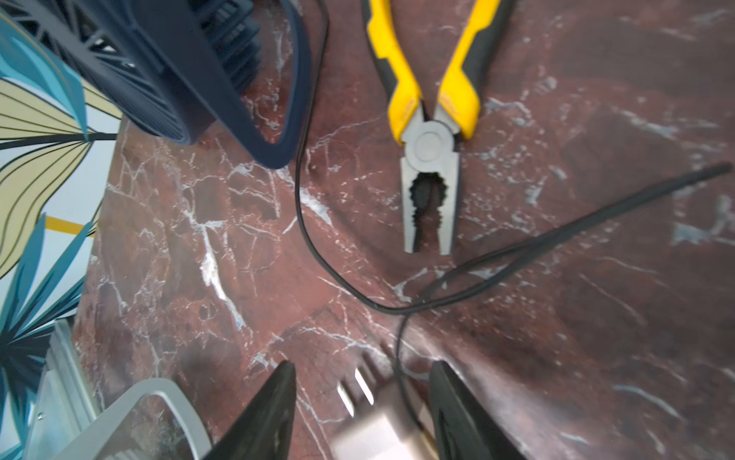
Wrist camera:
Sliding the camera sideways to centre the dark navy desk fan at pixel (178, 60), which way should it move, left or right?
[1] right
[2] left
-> 2
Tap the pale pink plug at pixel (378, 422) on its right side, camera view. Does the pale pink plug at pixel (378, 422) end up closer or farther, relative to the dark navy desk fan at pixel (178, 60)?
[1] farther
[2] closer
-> 2
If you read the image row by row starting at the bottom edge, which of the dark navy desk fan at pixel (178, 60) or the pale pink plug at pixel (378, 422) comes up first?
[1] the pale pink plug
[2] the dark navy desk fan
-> 1
